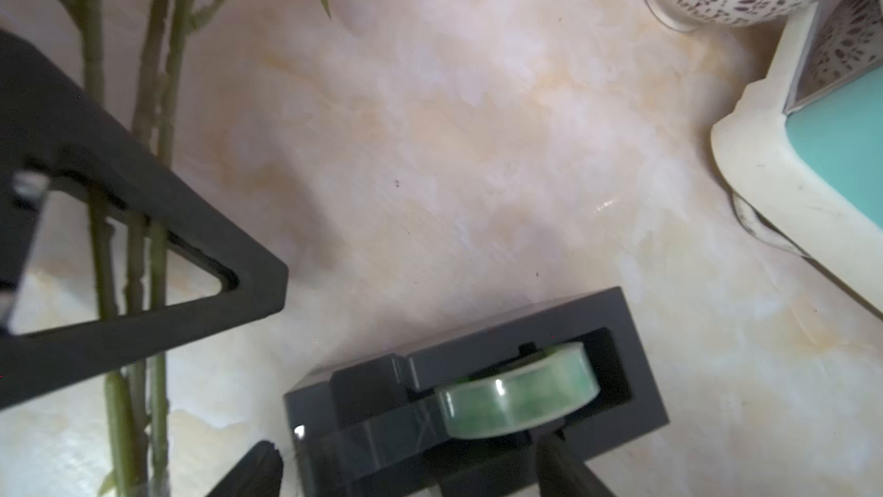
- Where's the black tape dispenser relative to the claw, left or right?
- Right.
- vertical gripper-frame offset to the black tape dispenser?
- Up by 0.002 m.
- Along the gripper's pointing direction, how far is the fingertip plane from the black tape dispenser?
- 0.006 m.
